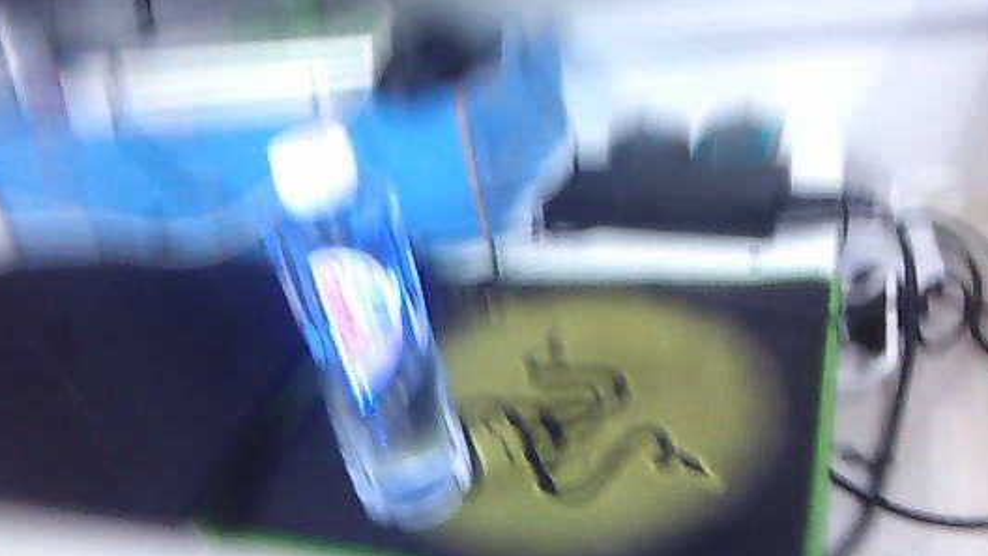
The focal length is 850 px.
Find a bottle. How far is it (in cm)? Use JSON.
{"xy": [339, 248], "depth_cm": 33.1}
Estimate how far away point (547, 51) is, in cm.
67.9
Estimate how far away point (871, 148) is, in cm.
67.6
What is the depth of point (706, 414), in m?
0.416
